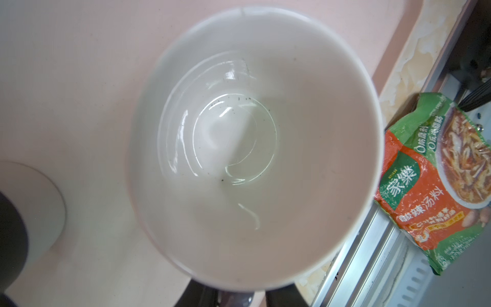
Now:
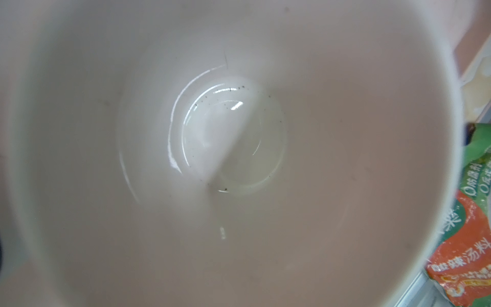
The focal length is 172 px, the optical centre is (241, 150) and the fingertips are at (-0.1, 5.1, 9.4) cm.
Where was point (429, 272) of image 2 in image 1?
[398, 223]
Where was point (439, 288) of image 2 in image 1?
[409, 236]
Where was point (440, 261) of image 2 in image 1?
[405, 211]
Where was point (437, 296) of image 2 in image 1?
[409, 245]
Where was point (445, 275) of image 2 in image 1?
[411, 224]
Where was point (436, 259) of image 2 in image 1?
[401, 210]
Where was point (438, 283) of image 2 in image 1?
[407, 232]
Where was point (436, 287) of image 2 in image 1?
[406, 236]
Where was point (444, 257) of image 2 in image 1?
[407, 208]
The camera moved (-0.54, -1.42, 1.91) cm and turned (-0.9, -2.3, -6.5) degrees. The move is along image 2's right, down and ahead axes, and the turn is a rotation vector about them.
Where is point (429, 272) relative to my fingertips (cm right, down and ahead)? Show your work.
In image 1: (398, 223)
Lens distortion: small, but non-square pixels can throw off triangulation
Depth by eye ≈ 14.4 cm
Right of the camera ≈ 15.8 cm
Down from the camera ≈ 9.6 cm
Offset = (right, down, depth) - fingertips = (15.8, 9.6, 14.4) - (-0.1, 5.1, 9.4) = (15.9, 4.5, 5.0) cm
Between the fingers? no
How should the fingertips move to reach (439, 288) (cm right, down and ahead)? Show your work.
In image 1: (409, 236)
Lens distortion: small, but non-square pixels can throw off triangulation
Depth by eye ≈ 14.9 cm
Right of the camera ≈ 17.2 cm
Down from the camera ≈ 11.2 cm
Offset = (right, down, depth) - fingertips = (17.2, 11.2, 14.9) - (-0.1, 5.1, 9.4) = (17.3, 6.1, 5.5) cm
Between the fingers? no
